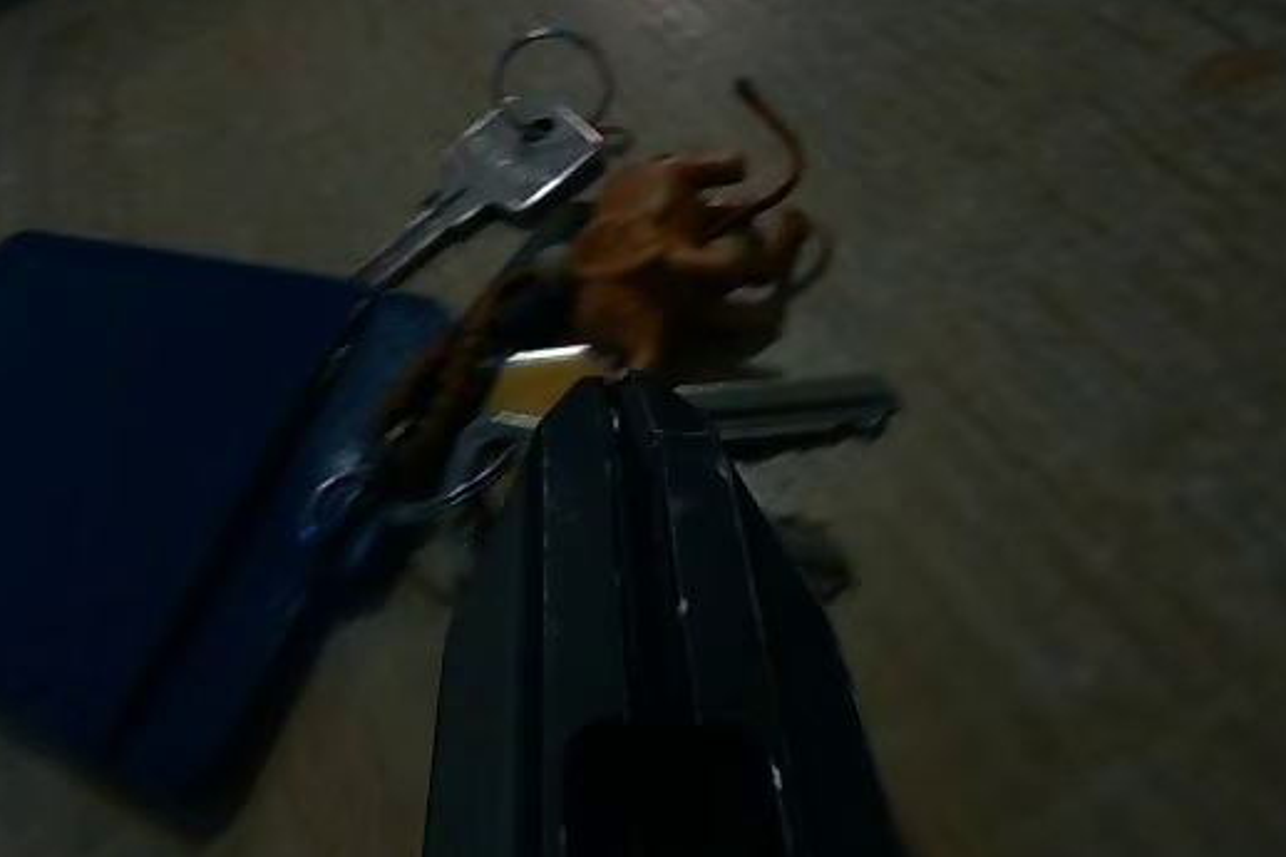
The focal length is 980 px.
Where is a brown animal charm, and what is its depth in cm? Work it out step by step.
Location: (661, 252)
Endpoints: (638, 165), (759, 331)
Size in the image = sqrt((759 - 638)^2 + (331 - 165)^2) = 205 px
Real size ≈ 2.8 cm
Distance = focal length * real size / size in the image = 980 * 2.8 / 205 = 13.4 cm
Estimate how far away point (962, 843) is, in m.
0.089
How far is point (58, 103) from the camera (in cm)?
23.7
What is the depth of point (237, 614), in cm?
12.3
